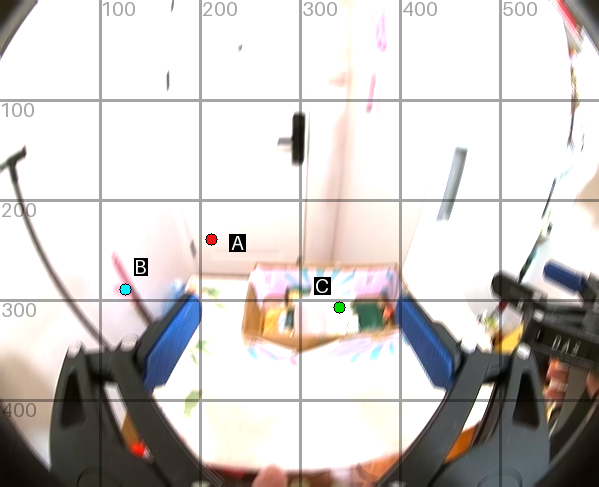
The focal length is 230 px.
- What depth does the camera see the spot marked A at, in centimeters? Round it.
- 141 cm
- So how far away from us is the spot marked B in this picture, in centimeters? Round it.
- 52 cm
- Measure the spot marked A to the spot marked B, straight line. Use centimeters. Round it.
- 90 cm
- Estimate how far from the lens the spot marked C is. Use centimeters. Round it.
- 43 cm
